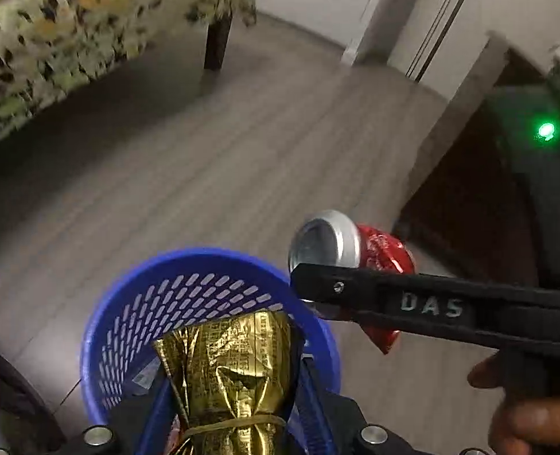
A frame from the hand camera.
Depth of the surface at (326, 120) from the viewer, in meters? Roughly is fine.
1.15m
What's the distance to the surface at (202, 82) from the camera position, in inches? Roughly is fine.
43in
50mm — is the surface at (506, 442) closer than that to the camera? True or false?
false
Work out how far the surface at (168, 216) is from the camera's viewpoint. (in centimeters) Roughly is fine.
71cm
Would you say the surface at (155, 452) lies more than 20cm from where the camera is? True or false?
false
